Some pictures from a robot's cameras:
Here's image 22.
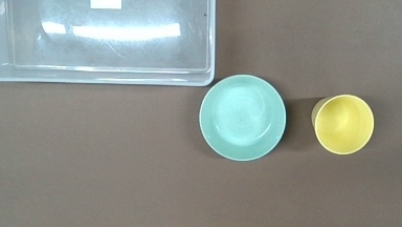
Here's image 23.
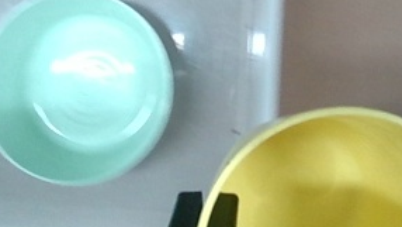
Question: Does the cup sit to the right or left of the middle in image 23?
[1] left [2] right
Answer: 2

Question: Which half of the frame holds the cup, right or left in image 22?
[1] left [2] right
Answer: 2

